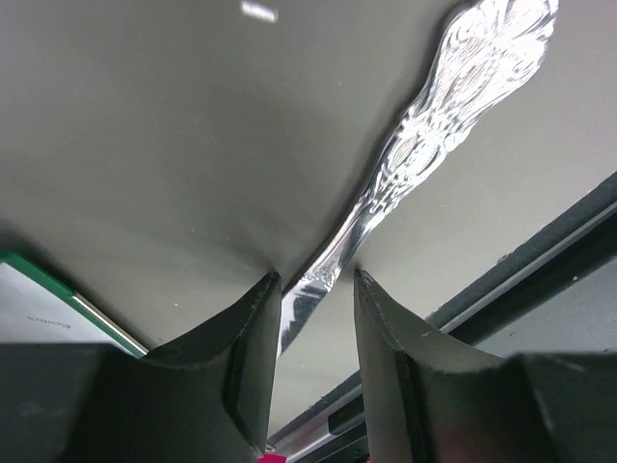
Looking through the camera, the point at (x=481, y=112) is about 10.1 centimetres away.
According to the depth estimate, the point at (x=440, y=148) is 10.8 centimetres from the camera.
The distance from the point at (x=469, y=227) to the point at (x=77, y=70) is 12.6 centimetres.
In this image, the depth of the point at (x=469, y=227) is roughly 13.4 centimetres.
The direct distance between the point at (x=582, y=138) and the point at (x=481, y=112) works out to 3.6 centimetres.
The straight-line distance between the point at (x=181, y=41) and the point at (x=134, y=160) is 3.8 centimetres.
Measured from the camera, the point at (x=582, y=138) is 11.0 centimetres away.
